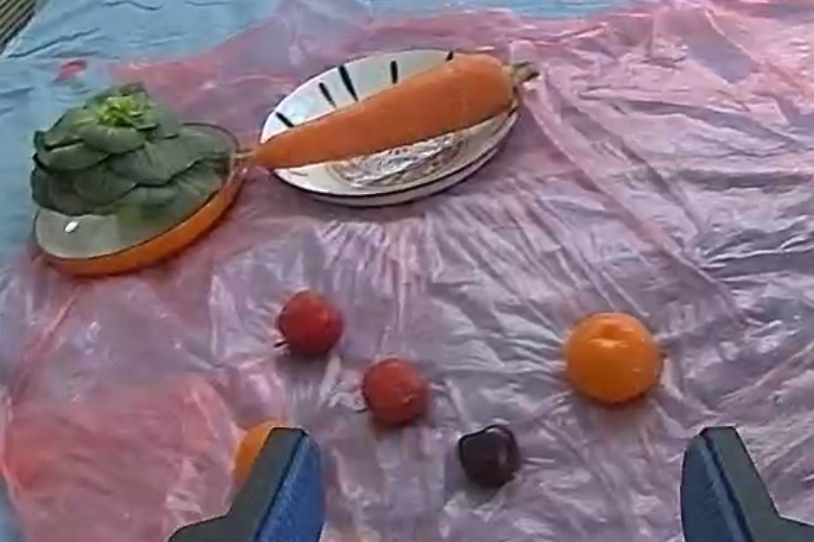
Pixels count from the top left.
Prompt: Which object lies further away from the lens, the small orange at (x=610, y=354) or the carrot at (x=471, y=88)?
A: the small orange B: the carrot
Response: B

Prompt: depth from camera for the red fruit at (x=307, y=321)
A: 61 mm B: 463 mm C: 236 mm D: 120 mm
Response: B

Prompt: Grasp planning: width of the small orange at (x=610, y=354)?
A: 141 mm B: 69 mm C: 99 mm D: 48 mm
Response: D

